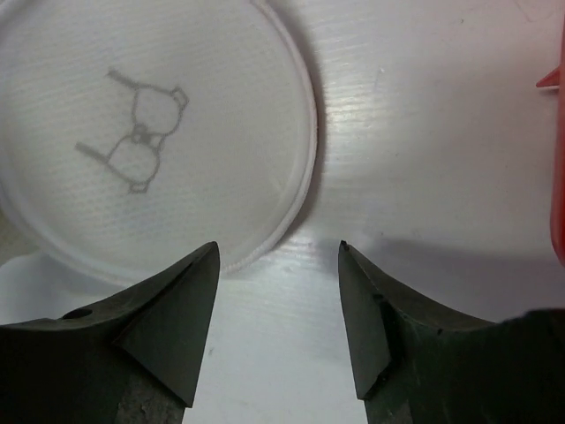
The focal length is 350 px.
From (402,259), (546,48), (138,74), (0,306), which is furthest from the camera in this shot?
(0,306)

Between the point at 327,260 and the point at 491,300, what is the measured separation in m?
0.078

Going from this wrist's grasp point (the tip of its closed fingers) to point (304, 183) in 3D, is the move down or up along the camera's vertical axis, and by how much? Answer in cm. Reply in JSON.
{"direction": "up", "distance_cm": 3.2}

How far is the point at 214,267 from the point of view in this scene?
14.2 centimetres

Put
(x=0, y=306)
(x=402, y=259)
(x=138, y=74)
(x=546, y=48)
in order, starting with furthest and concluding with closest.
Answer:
(x=0, y=306) > (x=138, y=74) > (x=402, y=259) > (x=546, y=48)

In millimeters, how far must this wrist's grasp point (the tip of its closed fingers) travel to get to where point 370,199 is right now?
55

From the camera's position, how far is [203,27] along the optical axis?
0.176m

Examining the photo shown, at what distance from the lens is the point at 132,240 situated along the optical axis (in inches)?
8.41

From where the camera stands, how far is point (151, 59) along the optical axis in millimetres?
188

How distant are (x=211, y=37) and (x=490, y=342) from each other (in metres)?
0.182

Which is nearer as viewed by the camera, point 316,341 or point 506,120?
point 506,120

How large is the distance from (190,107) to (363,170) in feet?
0.323

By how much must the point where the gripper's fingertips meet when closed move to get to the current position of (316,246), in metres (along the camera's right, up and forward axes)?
(0.020, -0.001, 0.036)

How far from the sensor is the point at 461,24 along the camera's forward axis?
0.143 m

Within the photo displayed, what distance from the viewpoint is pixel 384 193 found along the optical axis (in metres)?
0.167

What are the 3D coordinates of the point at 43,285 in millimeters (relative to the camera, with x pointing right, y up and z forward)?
(-211, -65, 295)

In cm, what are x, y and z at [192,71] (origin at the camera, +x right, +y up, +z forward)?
(-5.1, 7.3, 18.3)

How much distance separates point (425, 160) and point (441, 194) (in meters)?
0.017

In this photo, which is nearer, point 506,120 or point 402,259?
point 506,120

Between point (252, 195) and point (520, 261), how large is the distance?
0.423 ft

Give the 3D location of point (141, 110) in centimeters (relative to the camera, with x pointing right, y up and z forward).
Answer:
(-8.4, 5.6, 19.6)

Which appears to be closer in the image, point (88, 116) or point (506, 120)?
point (506, 120)

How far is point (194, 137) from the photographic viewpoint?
0.623ft

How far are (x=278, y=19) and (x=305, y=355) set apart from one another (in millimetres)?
179

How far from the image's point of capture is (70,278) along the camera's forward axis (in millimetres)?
278

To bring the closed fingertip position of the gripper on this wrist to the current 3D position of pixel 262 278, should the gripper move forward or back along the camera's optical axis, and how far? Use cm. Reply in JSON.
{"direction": "forward", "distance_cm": 5.3}

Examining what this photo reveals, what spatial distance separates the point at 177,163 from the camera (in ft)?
0.643
